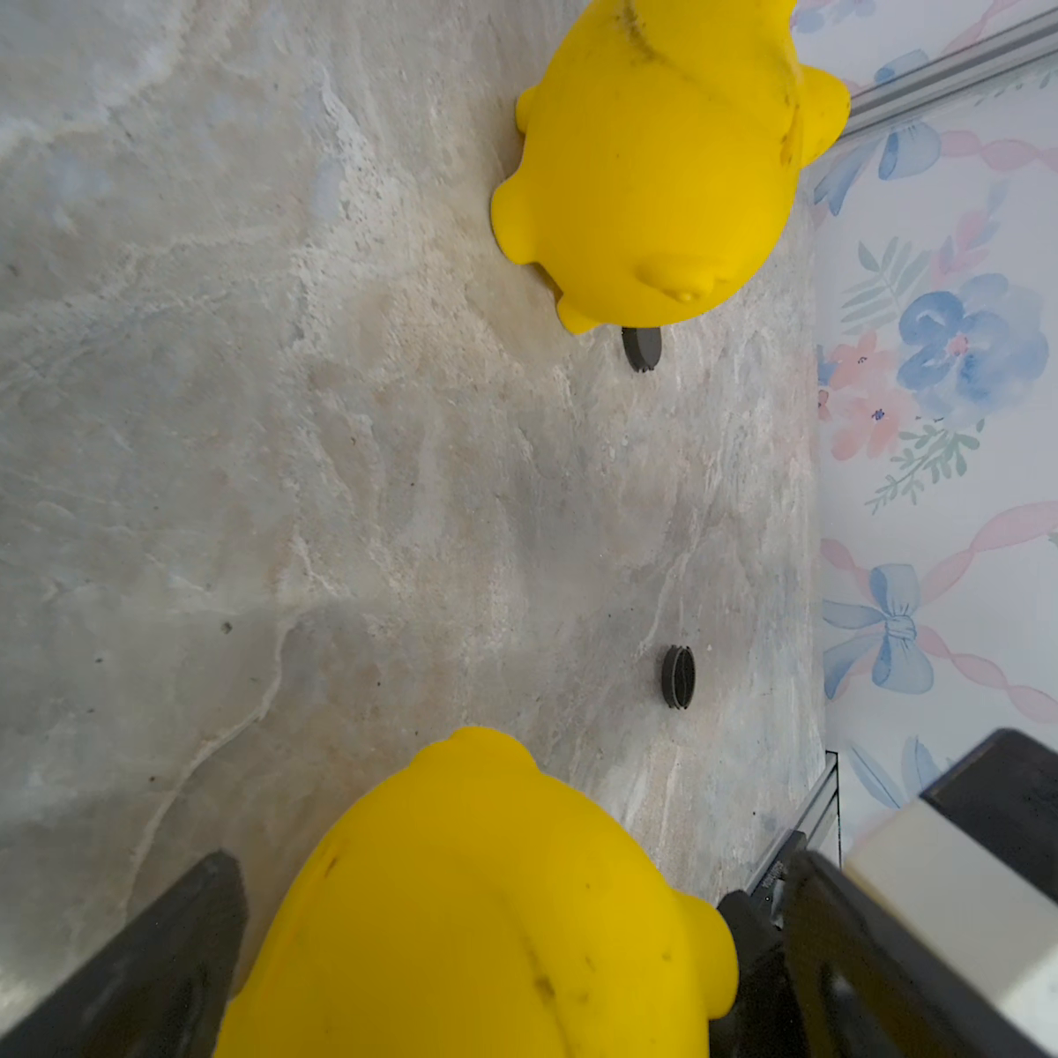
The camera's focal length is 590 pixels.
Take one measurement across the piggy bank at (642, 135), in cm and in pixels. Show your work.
True span ≈ 9.8 cm
Endpoints: (549, 66), (778, 237)
Apparent span = √((778 - 549)² + (237 - 66)²) = 286 px
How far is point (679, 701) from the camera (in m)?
0.351
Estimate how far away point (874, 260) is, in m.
0.695
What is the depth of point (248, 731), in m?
0.148
